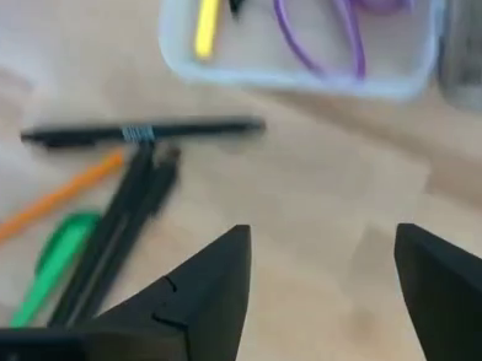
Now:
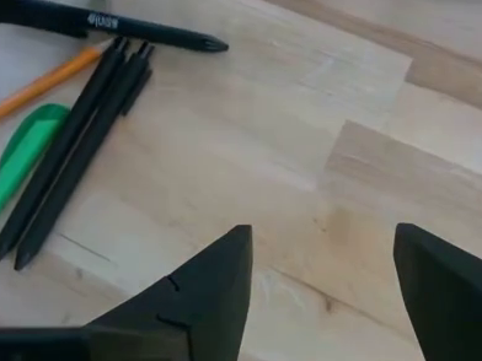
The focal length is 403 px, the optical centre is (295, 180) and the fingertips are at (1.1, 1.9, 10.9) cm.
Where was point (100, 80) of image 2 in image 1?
[130, 186]
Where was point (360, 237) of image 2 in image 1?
[382, 334]
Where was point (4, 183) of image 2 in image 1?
[42, 285]
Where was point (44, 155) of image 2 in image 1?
[79, 259]
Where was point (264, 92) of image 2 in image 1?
[292, 196]
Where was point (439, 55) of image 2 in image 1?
[459, 163]
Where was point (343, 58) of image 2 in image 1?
[368, 165]
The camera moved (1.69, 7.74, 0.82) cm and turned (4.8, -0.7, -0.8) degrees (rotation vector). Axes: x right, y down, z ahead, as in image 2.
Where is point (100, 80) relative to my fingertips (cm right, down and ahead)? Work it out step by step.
In image 1: (130, 186)
Lens distortion: small
Without the rotation = (130, 186) rotated by (-4.8, 0.7, 0.8) degrees = (135, 218)
Parallax in y = 218 - 80 = 138 px
Pixels from centre = 218 - 180 = 38 px
Depth = (focal length * move down - pixels from centre * move ahead) / parallax = (403 * 7.74 - 38 * 0.82) / 138 = (3119.22 - 31.16) / 138 = 3088.06 / 138 = 22.4 cm
Right of the camera: about -11.0 cm
Down from the camera: about -5.6 cm
From the fingertips = (right, down, depth) - fingertips = (-11.0, -5.6, 22.4) - (1.1, 1.9, 10.9) = (-12.1, -7.5, 11.5) cm
Would the fingertips close on that exact spot? no
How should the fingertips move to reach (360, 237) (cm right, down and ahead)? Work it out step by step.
In image 1: (382, 334)
Lens distortion: small
Without the rotation = (382, 334) rotated by (-4.8, 0.7, 0.8) degrees = (388, 376)
Parallax in y = 376 - 237 = 139 px
Pixels from centre = 376 - 180 = 196 px
Depth = (focal length * move down - pixels from centre * move ahead) / parallax = (403 * 7.74 - 196 * 0.82) / 139 = (3119.22 - 160.72) / 139 = 2958.5 / 139 = 21.3 cm
Right of the camera = (x - centre x) * depth / focal length = (360 - 295) * 21.3 / 403 = 3.4 cm
Down from the camera = (y - centre y) * depth / focal length = (237 - 180) * 21.3 / 403 = 3.0 cm
From the fingertips = (right, down, depth) - fingertips = (3.4, 3.0, 21.3) - (1.1, 1.9, 10.9) = (2.3, 1.1, 10.4) cm
Would the fingertips close on that exact spot? no
